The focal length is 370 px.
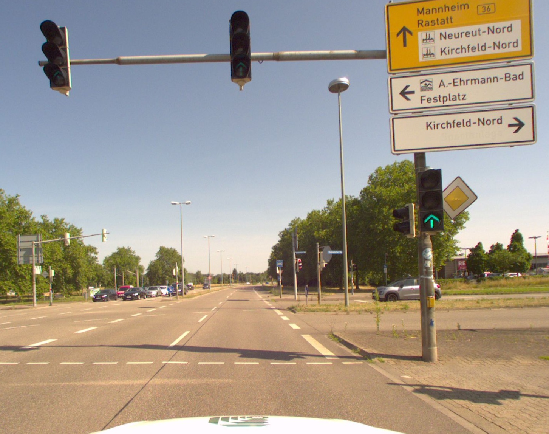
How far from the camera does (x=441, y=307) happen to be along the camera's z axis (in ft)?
59.2

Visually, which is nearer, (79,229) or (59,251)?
(59,251)

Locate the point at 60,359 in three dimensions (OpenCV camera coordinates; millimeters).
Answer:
(-4452, 2883, 6825)

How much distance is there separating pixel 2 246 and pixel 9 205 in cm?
793

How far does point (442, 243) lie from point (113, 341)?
4395cm

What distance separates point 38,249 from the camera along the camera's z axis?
32124 mm

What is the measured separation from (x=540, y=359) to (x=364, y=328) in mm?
5458

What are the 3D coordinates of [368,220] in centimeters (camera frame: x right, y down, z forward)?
(1097, 64, 4612)

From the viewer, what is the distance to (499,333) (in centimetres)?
1020

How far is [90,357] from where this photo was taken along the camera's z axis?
7.12 metres

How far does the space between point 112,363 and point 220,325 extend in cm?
650

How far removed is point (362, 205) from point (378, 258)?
323 inches

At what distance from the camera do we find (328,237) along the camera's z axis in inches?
2461

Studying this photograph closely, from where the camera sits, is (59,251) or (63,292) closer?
(59,251)

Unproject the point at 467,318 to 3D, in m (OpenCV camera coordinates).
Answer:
(7.31, 3.87, 14.51)

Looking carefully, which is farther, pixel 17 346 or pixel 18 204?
pixel 18 204

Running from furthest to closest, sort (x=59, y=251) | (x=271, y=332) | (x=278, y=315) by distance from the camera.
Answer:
1. (x=59, y=251)
2. (x=278, y=315)
3. (x=271, y=332)

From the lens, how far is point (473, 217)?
4533cm

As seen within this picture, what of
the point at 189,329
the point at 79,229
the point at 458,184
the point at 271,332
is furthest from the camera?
the point at 79,229

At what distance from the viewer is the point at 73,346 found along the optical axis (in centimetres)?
851

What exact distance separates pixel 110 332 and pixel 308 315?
906cm

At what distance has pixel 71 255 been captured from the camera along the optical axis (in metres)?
57.7

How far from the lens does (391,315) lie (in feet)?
53.1
